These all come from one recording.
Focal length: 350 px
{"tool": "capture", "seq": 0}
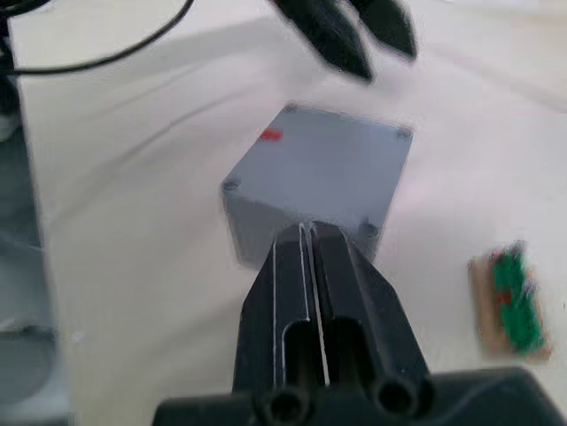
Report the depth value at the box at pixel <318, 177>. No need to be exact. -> 14 centimeters
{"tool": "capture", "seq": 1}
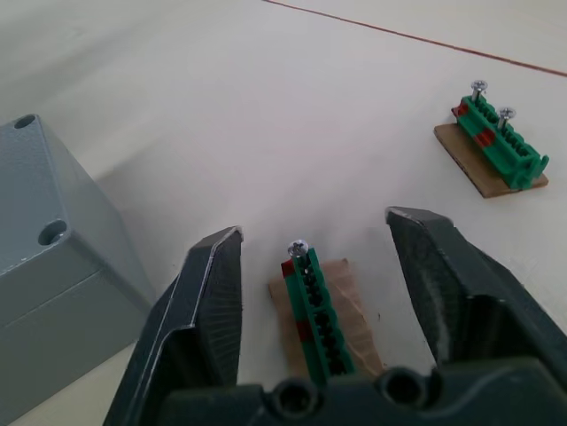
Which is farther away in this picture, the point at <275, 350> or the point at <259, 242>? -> the point at <259, 242>
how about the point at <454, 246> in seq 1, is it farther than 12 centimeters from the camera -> no
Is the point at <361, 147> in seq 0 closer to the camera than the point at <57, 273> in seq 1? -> no
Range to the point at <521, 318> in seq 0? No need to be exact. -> 15 centimeters
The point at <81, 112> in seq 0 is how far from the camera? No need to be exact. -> 26 centimeters
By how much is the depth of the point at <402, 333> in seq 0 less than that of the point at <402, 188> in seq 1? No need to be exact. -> 8 centimeters
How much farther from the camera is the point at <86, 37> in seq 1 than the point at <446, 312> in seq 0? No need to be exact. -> 10 centimeters
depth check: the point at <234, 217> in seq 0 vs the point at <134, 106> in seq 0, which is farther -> the point at <134, 106> in seq 0
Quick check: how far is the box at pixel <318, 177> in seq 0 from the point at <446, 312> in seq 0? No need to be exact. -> 9 centimeters
